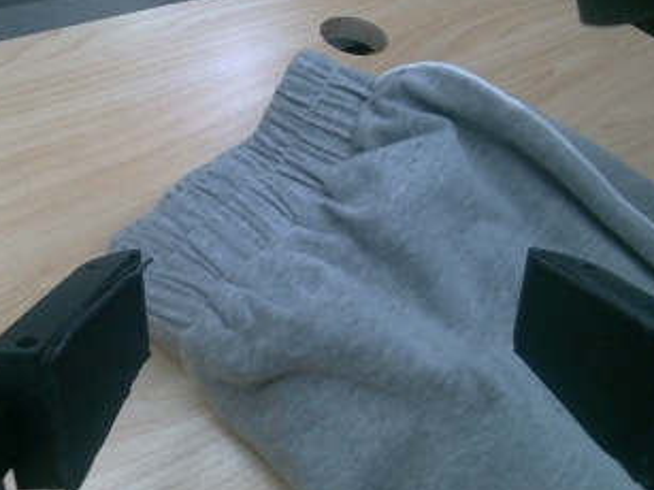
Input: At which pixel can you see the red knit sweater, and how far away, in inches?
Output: red knit sweater not found
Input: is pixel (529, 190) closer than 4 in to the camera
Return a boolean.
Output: false
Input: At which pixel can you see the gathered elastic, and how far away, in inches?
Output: (278, 160), 7.5 in
